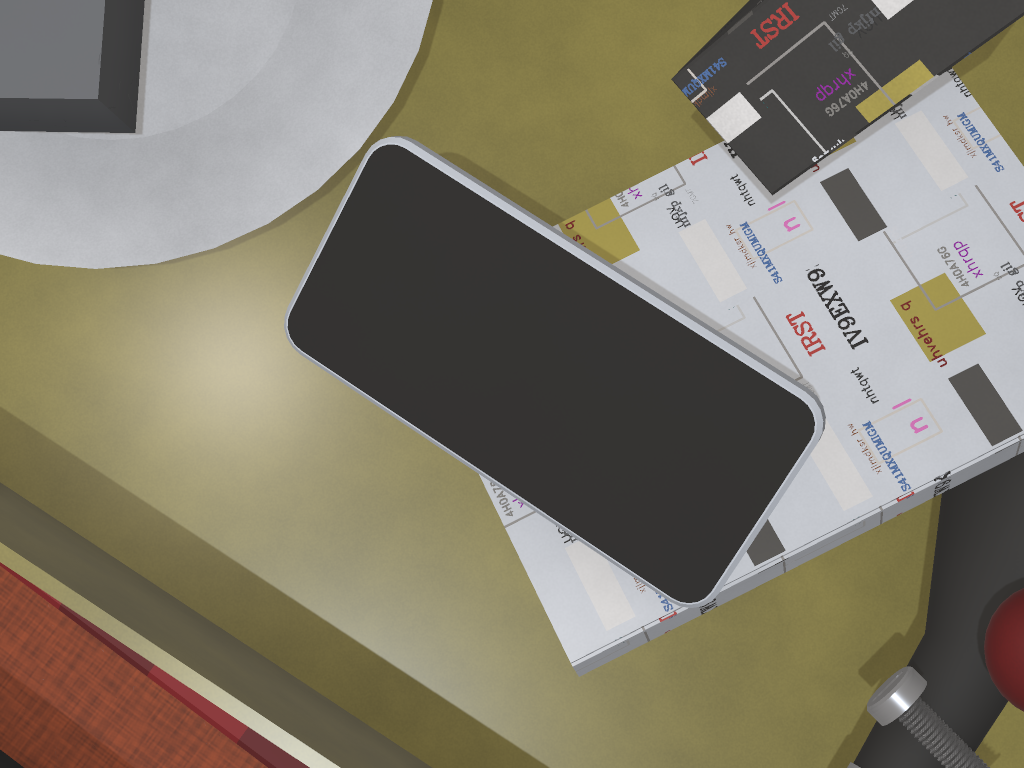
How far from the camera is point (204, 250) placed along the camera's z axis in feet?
1.782

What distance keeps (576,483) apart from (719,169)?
4.83 inches

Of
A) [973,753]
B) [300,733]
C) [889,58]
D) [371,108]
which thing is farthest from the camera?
[371,108]

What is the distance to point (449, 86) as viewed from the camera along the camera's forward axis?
1.879ft

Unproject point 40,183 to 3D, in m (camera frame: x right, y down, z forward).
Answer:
(-0.160, -0.068, 0.555)

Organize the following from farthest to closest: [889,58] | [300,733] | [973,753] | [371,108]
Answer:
[371,108], [973,753], [300,733], [889,58]

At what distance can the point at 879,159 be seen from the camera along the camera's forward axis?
0.517m

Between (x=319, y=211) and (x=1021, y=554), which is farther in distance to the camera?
(x=319, y=211)

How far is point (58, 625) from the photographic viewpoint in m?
1.438

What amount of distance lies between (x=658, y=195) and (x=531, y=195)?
5.9 cm

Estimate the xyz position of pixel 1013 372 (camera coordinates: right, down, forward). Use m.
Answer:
(0.148, -0.003, 0.482)

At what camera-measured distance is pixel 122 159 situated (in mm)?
561

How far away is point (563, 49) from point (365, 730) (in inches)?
9.57

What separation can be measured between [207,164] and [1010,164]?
0.864 ft

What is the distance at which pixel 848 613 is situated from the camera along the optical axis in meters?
0.553

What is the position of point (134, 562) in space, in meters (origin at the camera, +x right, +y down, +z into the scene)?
(-0.127, 0.060, 0.552)

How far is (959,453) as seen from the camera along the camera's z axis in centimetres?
47.5

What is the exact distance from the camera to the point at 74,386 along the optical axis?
21.98 inches

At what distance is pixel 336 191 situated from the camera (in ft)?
1.863

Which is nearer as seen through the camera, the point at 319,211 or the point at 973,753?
the point at 973,753

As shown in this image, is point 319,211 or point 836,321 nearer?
point 836,321

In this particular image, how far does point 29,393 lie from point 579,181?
20.2cm

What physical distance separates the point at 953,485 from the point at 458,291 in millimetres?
157
